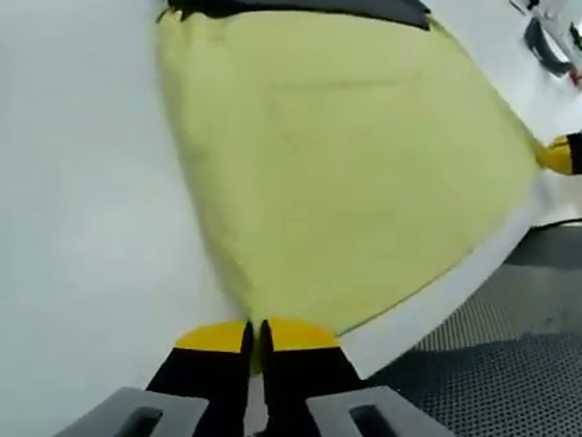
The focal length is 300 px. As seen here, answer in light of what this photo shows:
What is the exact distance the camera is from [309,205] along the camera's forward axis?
0.506ft

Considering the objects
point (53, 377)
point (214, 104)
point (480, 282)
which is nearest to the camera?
point (53, 377)

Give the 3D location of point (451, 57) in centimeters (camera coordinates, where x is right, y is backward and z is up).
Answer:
(19.4, -26.9, 17.5)

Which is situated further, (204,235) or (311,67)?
(311,67)

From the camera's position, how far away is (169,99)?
0.154 m

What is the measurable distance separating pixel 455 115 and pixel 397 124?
0.276ft

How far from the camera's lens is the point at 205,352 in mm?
88

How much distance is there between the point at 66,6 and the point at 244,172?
0.811 ft

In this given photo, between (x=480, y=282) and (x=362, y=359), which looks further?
(x=480, y=282)

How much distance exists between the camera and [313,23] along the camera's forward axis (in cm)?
20.8

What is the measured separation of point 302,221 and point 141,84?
0.424 ft

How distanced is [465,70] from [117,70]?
1.144 ft

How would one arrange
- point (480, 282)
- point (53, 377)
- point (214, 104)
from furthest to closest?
point (480, 282)
point (214, 104)
point (53, 377)

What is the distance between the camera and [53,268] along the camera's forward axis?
111mm

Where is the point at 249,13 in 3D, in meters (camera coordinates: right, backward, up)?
(-0.028, -0.190, 0.160)

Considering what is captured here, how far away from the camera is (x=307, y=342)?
0.097m

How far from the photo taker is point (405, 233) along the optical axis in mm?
169

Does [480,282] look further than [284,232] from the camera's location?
Yes

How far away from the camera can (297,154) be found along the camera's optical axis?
157mm

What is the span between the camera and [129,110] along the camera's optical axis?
147mm

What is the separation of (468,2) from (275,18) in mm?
550

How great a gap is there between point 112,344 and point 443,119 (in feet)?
0.901

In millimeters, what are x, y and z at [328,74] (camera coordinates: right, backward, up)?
(29, -190, 100)
